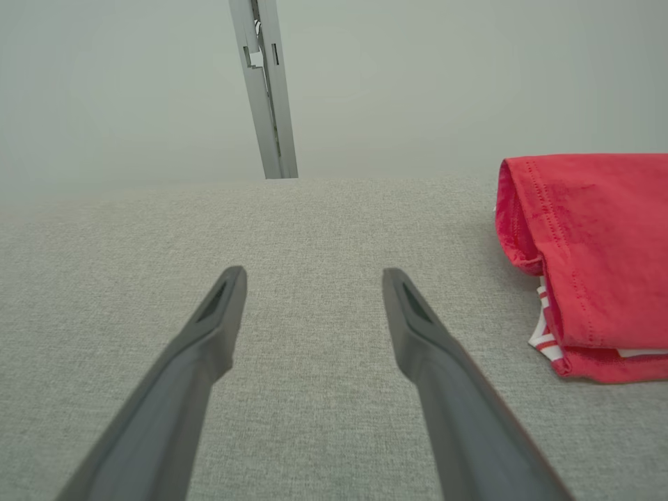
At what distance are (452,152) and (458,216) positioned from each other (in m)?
0.446

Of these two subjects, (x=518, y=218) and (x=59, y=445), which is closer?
(x=59, y=445)

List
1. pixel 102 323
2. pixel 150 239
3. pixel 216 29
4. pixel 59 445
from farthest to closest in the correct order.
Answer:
pixel 216 29
pixel 150 239
pixel 102 323
pixel 59 445

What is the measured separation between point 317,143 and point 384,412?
24.41 inches

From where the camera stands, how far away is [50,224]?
37.9 cm

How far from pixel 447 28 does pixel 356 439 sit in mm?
668

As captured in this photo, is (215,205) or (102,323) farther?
(215,205)

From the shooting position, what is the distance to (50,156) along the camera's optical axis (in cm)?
72.9

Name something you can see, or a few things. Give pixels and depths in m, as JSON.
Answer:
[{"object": "garment", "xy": [630, 251], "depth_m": 0.200}]

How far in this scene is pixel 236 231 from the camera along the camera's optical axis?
12.81 inches

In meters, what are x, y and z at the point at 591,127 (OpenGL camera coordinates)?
(0.494, 0.236, -0.689)

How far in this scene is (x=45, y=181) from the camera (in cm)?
76.4

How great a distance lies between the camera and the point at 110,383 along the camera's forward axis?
7.86 inches

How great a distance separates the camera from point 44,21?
1.893ft

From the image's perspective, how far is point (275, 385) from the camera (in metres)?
0.195

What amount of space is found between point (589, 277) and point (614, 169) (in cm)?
8.6

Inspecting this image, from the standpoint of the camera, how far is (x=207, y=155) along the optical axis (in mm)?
729

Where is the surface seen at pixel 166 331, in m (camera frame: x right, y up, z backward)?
(-0.115, -0.056, -0.228)
